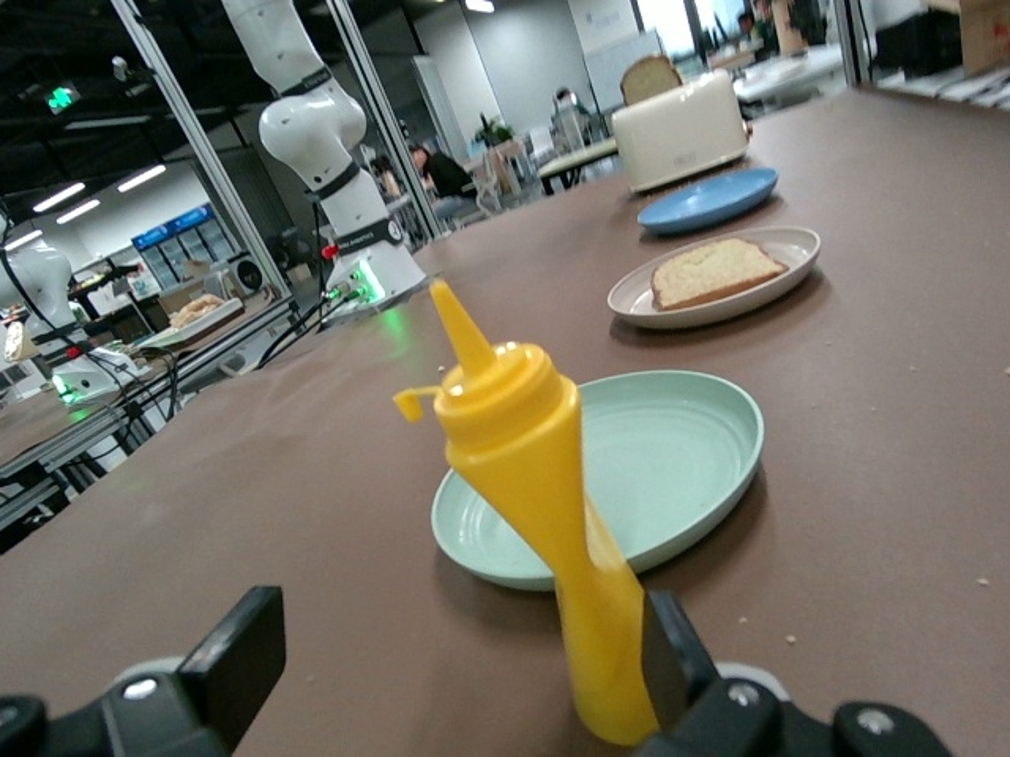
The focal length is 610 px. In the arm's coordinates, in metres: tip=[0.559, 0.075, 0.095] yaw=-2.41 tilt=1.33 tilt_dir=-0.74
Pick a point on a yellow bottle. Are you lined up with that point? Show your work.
Yellow bottle: pixel (507, 409)
Where the gripper would land, going straight down: below the image
Offset right in the image ≈ 0.027 m
Offset up in the image ≈ 0.023 m
Image right, in the arm's axes = (cos(yaw), sin(yaw)) = (cos(-2.41), sin(-2.41)) = (-0.744, -0.668)
Image up, in the arm's axes = (-sin(yaw), cos(yaw)) = (0.668, -0.744)
Move = offset right × image right + offset up × image up = 0.027 × (-0.744, -0.668) + 0.023 × (0.668, -0.744) = (-0.005, -0.035) m
New position = tip + move = (0.559, 0.075) + (-0.005, -0.035) = (0.554, 0.040) m
Distance to move = √((-0.005)² + (-0.035)²) = 0.035 m
Lined up (within 0.02 m)? 0.035 ≥ 0.02, so no
